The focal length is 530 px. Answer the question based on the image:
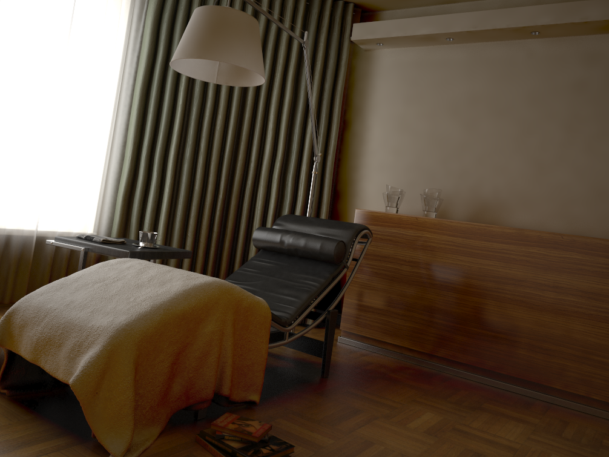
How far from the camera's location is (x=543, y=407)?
2825 millimetres

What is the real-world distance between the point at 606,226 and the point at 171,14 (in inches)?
125

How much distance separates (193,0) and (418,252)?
237 cm

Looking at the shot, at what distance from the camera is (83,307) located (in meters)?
1.89

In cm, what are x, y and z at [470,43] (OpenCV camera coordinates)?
(117, -130, 367)

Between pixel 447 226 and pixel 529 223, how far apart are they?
585mm

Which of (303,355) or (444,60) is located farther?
(444,60)

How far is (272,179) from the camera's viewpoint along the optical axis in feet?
13.0

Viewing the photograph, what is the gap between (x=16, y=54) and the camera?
3.06 meters

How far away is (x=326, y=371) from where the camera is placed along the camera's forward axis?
281cm

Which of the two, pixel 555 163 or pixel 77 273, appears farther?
pixel 555 163

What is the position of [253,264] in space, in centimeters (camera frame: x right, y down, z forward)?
(-29, 20, 304)

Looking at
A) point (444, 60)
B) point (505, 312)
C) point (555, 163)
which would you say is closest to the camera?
point (505, 312)

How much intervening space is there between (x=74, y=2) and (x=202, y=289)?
2373 millimetres

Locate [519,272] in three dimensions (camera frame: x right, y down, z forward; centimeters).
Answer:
(120, 24, 303)

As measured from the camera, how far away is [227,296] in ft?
6.90

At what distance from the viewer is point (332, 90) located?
13.1 feet

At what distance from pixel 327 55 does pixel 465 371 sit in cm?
241

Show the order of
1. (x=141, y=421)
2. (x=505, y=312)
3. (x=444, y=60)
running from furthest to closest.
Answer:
(x=444, y=60) > (x=505, y=312) > (x=141, y=421)

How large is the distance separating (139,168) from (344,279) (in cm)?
172

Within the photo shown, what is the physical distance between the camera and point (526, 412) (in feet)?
8.88

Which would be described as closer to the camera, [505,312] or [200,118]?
[505,312]

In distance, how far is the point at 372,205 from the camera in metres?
4.03
